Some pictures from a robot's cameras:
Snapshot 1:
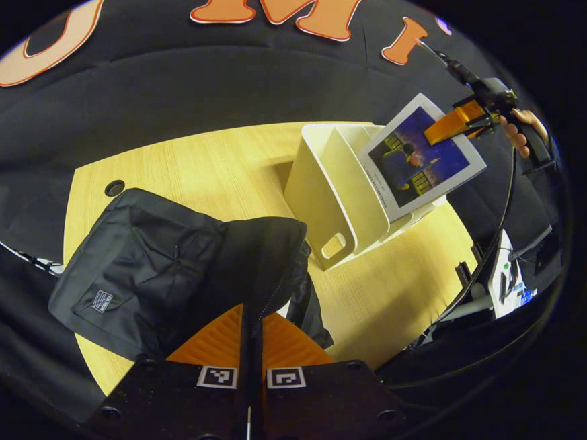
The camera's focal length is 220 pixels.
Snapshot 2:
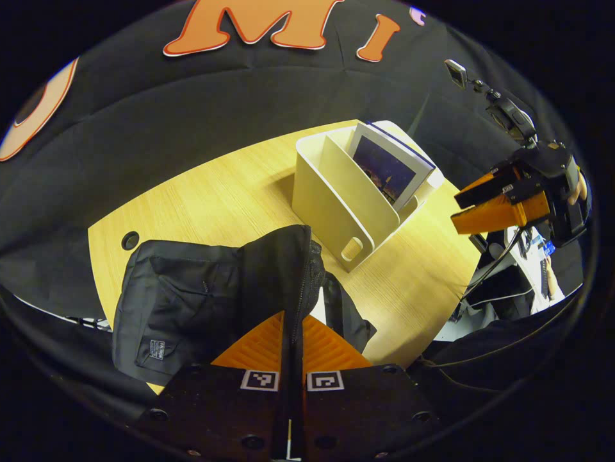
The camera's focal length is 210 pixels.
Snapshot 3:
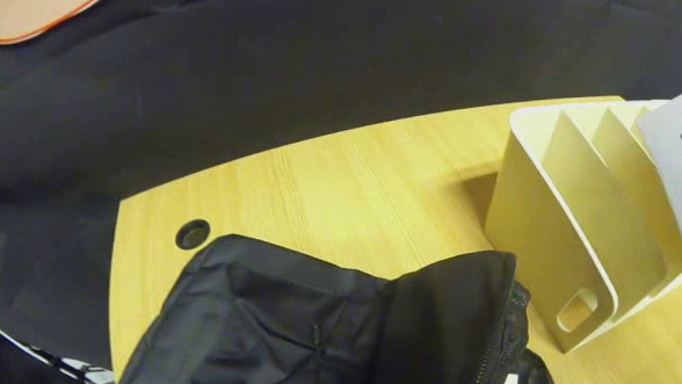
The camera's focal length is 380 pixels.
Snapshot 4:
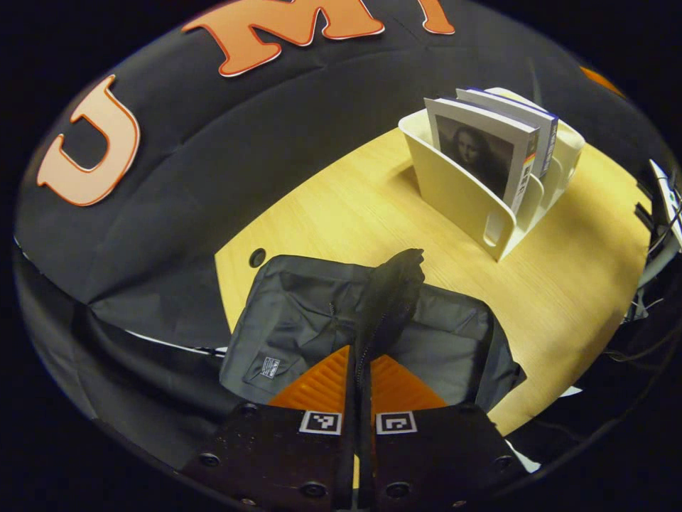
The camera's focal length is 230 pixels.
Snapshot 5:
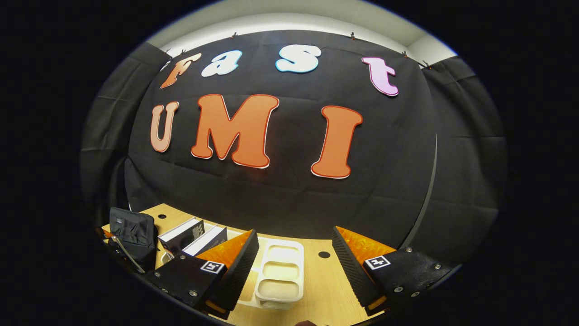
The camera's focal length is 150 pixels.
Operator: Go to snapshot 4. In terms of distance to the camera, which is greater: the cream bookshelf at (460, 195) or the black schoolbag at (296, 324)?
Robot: the black schoolbag
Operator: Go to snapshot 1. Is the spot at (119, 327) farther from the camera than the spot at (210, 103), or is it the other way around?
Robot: the spot at (210, 103)
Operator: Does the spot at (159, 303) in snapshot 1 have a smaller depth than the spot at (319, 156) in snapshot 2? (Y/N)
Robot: Y
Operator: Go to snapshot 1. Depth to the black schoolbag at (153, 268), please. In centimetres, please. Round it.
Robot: approx. 30 centimeters
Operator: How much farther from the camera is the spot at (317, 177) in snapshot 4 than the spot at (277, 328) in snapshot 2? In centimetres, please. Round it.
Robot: 50 centimeters
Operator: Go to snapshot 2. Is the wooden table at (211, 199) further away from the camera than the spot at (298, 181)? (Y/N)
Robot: Y
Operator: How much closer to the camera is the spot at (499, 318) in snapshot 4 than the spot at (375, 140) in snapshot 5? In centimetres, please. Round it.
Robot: 21 centimeters
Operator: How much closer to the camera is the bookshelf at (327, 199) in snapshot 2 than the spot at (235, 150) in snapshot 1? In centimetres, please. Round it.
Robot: 19 centimeters
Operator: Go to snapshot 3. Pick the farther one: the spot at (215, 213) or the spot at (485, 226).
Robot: the spot at (215, 213)
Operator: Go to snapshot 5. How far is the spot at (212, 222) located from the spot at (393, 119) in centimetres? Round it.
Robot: approx. 105 centimeters
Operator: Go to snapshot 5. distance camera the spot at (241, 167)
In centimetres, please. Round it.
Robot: approx. 55 centimeters
